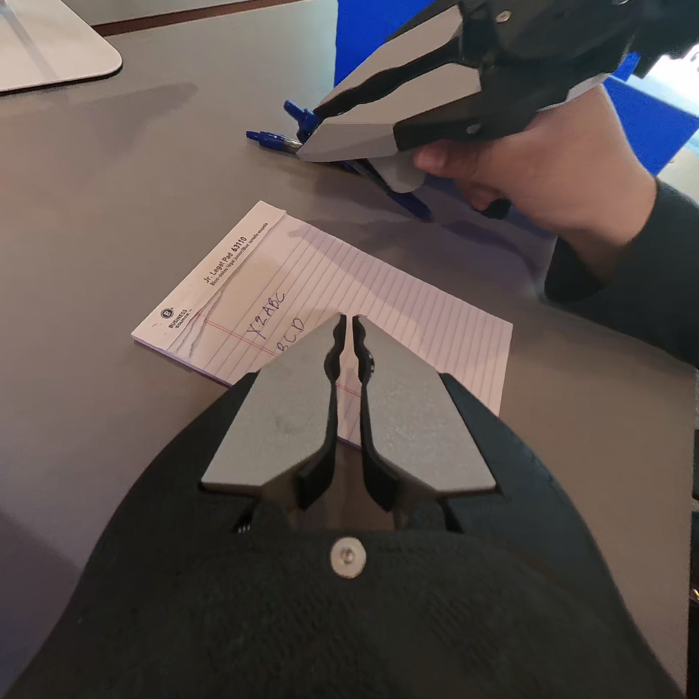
Please tell me the depth of the notepad located at (x=384, y=295) as seen from the camera.
A) 210 millimeters B) 98 millimeters
A) 210 millimeters
How far does the blue pen located at (x=410, y=204) lie from the point of view of this shot?
A) 31 millimeters B) 240 millimeters C) 61 millimeters D) 121 millimeters
B) 240 millimeters
Looking at this photo, what's the depth of the spot at (x=309, y=13)?
A) 781 millimeters B) 1572 millimeters C) 3161 millimeters D) 388 millimeters
D) 388 millimeters
Along the viewing direction, how far away is the spot at (x=473, y=273)?
A) 239 millimeters B) 96 millimeters C) 61 millimeters D) 152 millimeters
A) 239 millimeters
i need the depth for the grey tabletop located at (x=105, y=216)
A) 756 millimeters B) 478 millimeters C) 191 millimeters D) 302 millimeters
C) 191 millimeters
Give the depth of the spot at (x=459, y=482) relative to the camera.
A) 66 millimeters B) 101 millimeters
A) 66 millimeters
